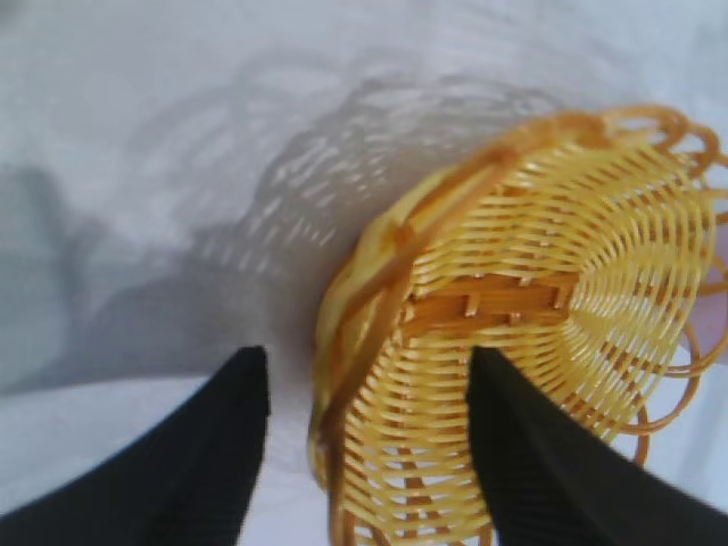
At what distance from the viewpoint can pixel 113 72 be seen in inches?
4.51

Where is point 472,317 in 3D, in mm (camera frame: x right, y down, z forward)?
(31, 18, 178)

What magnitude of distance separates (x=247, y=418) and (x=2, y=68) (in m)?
0.075

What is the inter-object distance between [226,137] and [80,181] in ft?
0.105

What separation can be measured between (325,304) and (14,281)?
0.234 feet

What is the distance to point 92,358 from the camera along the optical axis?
5.02 inches

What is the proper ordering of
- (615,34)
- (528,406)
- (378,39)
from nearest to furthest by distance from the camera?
1. (528,406)
2. (378,39)
3. (615,34)

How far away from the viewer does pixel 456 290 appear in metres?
0.171

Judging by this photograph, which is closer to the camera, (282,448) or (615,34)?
(282,448)

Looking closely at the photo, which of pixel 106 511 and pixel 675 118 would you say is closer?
pixel 106 511

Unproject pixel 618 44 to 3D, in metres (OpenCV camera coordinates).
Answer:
(0.087, -0.075, 0.208)

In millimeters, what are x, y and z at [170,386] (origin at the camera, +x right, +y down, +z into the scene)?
(-48, 31, 141)

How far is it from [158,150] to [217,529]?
76 mm

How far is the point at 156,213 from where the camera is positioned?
0.127 metres

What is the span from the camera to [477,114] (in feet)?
0.577

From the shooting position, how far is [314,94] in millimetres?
143

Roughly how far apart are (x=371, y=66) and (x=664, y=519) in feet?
0.390

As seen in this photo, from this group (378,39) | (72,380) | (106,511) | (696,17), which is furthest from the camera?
(696,17)

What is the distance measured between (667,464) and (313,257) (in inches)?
10.85

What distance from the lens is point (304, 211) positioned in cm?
15.0

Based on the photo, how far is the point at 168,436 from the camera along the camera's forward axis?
3.36 inches

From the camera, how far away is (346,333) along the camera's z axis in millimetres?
148
